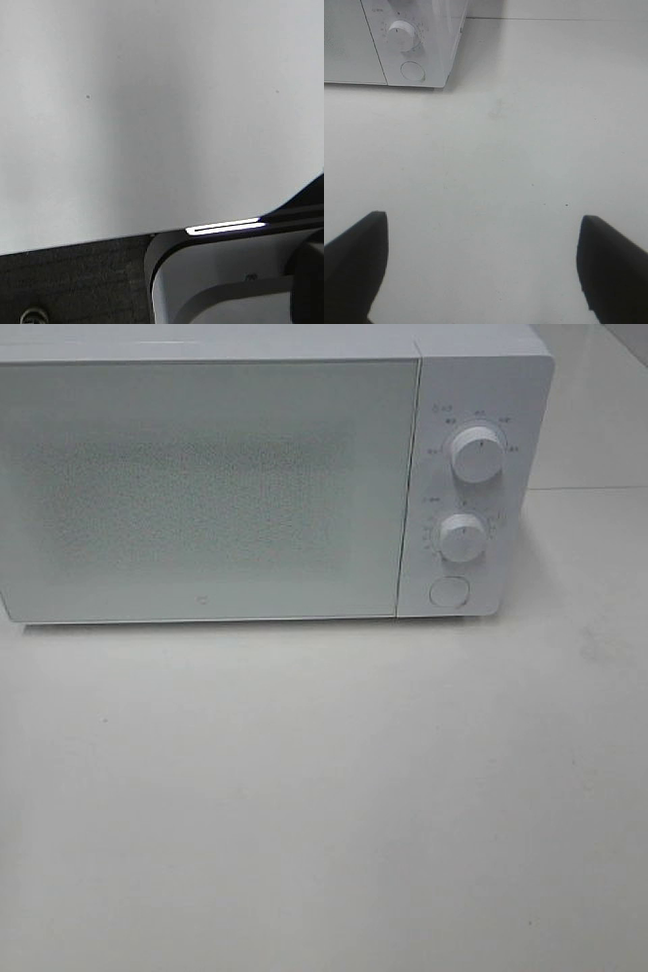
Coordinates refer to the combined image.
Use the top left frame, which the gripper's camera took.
Relative to the gripper, the white rounded housing at (226,286) is on the right.
To face the white rounded housing at (226,286) head-on, the arm should shift in its camera frame down.
